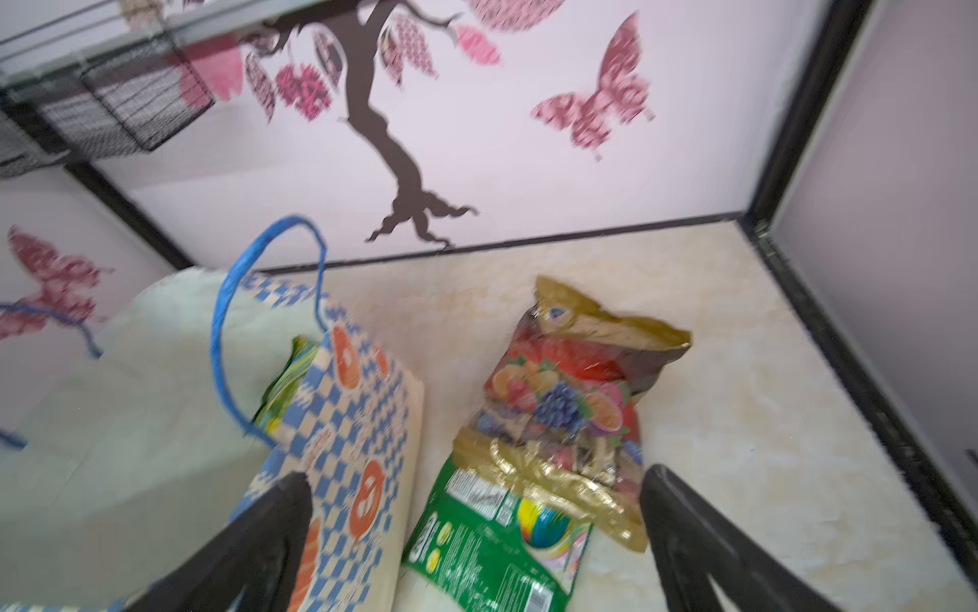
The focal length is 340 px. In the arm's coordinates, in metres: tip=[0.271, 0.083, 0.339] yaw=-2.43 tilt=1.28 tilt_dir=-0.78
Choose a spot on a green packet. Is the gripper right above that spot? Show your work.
Green packet: at (492, 545)
Going straight down, the gripper lands: below the image
Gap right in the image: about -0.055 m
Gap up in the image: about 0.050 m
Image right, in the arm's axes = (cos(yaw), sin(yaw)) = (cos(-2.43), sin(-2.43)) = (-0.757, -0.653)
Image up, in the arm's axes = (-sin(yaw), cos(yaw)) = (0.653, -0.757)
Move = gap right * image right + gap up * image up = -0.055 * (-0.757, -0.653) + 0.050 * (0.653, -0.757) = (0.074, -0.002) m
Target = tip + move = (0.271, 0.083) + (0.074, -0.002) = (0.345, 0.081) m
Distance to move = sqrt(0.074^2 + (-0.002)^2) = 0.074 m
Lined up (within 0.02 m)? 0.074 >= 0.02, so no
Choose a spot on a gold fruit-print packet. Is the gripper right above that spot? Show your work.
Gold fruit-print packet: at (571, 391)
Going straight down, the gripper lands: below the image
Gap right in the image: about 0.044 m
Gap up in the image: about 0.168 m
Image right, in the arm's axes = (cos(yaw), sin(yaw)) = (cos(-2.43), sin(-2.43)) = (-0.757, -0.653)
Image up, in the arm's axes = (-sin(yaw), cos(yaw)) = (0.653, -0.757)
Move = gap right * image right + gap up * image up = 0.044 * (-0.757, -0.653) + 0.168 * (0.653, -0.757) = (0.076, -0.156) m
Target = tip + move = (0.271, 0.083) + (0.076, -0.156) = (0.347, -0.073) m
Distance to move = sqrt(0.076^2 + (-0.156)^2) = 0.174 m
Lined up (within 0.02 m)? 0.174 >= 0.02, so no
